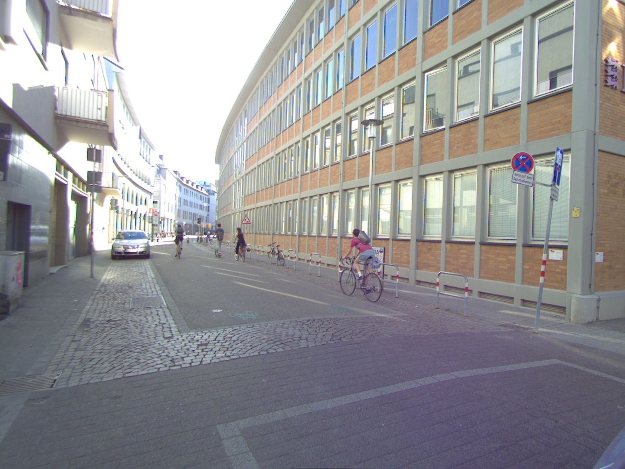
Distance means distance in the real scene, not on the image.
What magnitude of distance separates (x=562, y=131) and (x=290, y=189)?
16.7 meters

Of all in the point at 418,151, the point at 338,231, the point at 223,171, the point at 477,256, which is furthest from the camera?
the point at 223,171

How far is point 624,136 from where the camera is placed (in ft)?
26.8

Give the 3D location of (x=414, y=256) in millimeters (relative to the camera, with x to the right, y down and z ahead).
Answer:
(3278, 693, 12269)

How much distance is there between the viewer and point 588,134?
750 cm

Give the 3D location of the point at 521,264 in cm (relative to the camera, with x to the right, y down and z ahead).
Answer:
(490, 66, 886)

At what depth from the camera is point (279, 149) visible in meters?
25.3

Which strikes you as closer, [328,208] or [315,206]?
[328,208]

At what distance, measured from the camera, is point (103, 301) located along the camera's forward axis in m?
8.37

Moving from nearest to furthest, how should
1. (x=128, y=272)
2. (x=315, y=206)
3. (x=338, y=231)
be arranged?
(x=128, y=272)
(x=338, y=231)
(x=315, y=206)

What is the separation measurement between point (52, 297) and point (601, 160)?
39.2 ft

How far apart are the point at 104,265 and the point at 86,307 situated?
8.84m

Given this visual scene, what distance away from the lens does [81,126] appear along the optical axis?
461 inches

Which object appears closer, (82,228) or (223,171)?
(82,228)

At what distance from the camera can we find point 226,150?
50.1 metres

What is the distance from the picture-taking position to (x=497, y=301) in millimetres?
9241

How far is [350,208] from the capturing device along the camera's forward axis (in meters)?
16.5

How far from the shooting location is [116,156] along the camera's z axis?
1603 inches

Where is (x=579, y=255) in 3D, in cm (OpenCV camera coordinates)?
(541, 41, 762)

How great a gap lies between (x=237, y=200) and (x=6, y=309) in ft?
113

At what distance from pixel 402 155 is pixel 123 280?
954cm

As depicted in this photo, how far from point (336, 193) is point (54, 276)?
11.0 m

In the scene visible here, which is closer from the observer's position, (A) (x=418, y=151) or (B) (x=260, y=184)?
(A) (x=418, y=151)
